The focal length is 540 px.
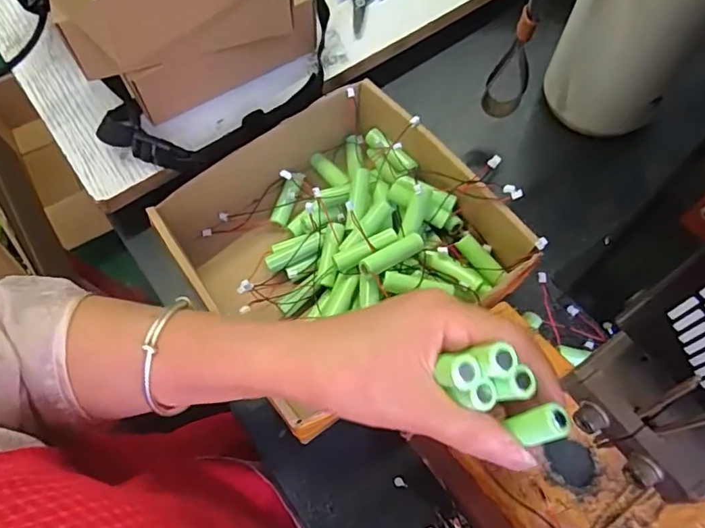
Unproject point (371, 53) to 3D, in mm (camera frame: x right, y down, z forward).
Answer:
(16, -190, 494)

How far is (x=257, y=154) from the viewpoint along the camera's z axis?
1.377 feet

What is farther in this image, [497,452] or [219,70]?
[219,70]

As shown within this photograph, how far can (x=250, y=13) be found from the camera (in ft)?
1.269

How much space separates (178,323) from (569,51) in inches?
14.82

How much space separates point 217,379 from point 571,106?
38.4 centimetres

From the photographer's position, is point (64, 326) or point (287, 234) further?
point (287, 234)

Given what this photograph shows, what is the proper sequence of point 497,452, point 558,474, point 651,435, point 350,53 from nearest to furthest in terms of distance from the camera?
point 651,435 → point 497,452 → point 558,474 → point 350,53

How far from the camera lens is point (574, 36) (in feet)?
1.442

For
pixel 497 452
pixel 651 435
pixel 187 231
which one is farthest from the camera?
pixel 187 231

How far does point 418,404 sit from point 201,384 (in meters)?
0.108

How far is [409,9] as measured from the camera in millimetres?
512

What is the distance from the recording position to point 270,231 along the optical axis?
0.445 m

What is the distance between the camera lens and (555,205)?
46.5 cm

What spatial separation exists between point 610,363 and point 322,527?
0.234 m

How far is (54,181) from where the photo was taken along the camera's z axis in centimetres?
150.3

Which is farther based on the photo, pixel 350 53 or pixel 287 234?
pixel 350 53

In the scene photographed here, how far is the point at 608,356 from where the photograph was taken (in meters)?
0.199

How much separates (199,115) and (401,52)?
0.649ft

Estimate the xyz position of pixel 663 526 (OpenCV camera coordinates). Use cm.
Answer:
(15.1, 12.8, 26.3)

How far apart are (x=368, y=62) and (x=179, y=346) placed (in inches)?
13.24

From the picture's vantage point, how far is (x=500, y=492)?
10.80 inches

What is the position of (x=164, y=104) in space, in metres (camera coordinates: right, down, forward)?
(-0.158, -0.133, 0.447)
